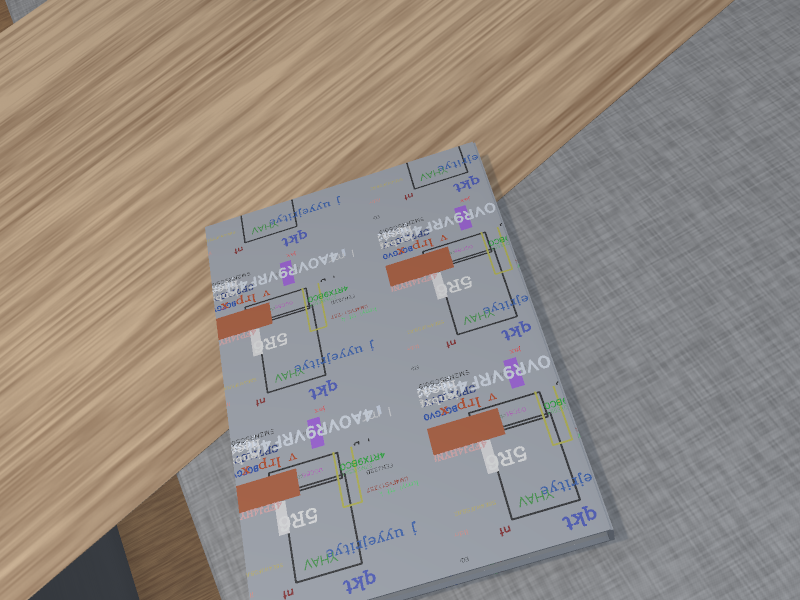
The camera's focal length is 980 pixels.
What's the range from the camera to point (713, 252)?
(1) 0.43 m
(2) 0.28 m
(3) 0.99 m
(4) 0.65 m
(1) 0.43 m
The book located at (392, 391) from point (315, 433), distance?
(1) 0.07 m
(2) 0.13 m
(3) 0.04 m
(3) 0.04 m
How far is point (713, 252) located from point (318, 252)?
(1) 0.29 m
(2) 0.18 m
(2) 0.18 m
